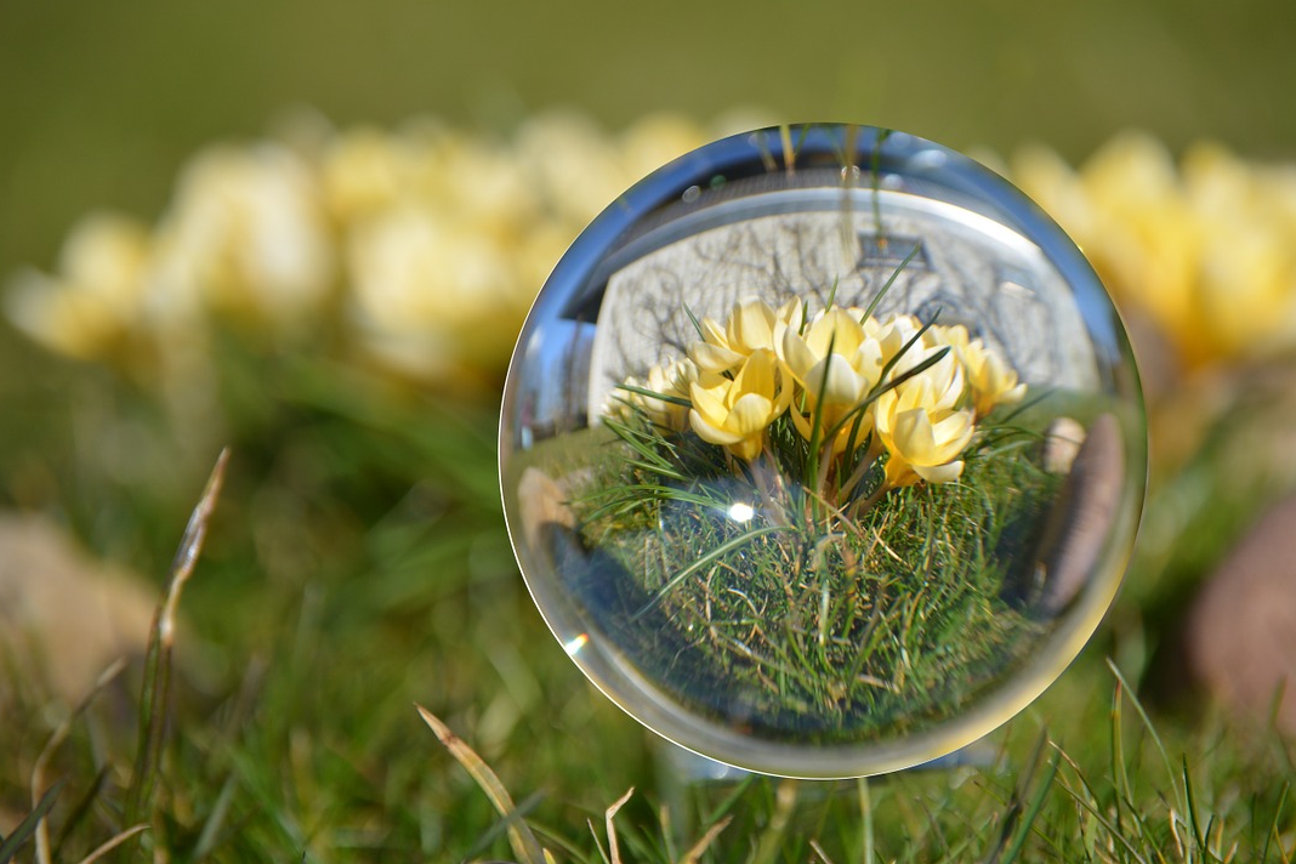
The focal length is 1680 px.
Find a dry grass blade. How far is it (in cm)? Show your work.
Location: (166, 644)
Opposite edges: (129, 822), (226, 449)
Span in pixels = sqrt((226 - 129)^2 + (822 - 449)^2) = 385 px
True span ≈ 5.0 cm
Depth = focal length * true span / span in pixels = 1680 * 5.0 / 385 = 21.8 cm
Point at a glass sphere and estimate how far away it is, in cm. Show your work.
Location: (822, 452)
Opposite edges: (803, 773), (845, 125)
Span in pixels = sqrt((845 - 803)^2 + (773 - 125)^2) = 649 px
True span ≈ 7.8 cm
Depth = focal length * true span / span in pixels = 1680 * 7.8 / 649 = 20.2 cm
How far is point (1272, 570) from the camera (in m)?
0.273
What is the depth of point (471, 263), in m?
0.310
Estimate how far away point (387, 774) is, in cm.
26.9
